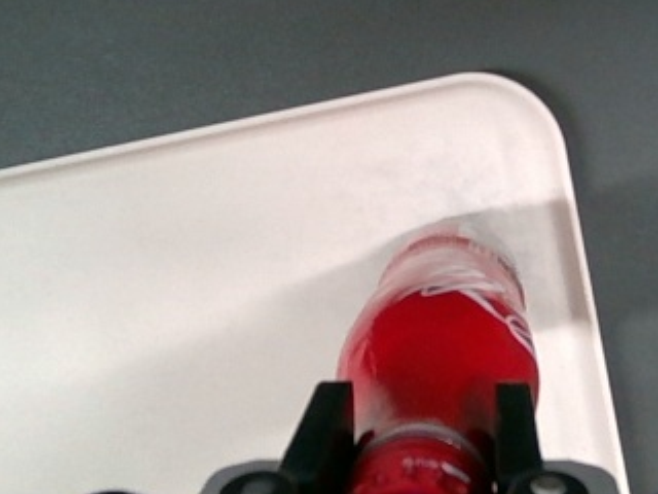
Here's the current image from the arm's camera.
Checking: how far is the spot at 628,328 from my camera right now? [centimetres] 30.9
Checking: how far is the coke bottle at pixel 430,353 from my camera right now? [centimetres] 16.9
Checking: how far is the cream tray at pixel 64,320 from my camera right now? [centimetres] 34.5
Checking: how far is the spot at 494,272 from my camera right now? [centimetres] 23.3
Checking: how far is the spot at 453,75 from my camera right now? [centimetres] 29.3
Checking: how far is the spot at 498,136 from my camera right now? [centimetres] 29.5
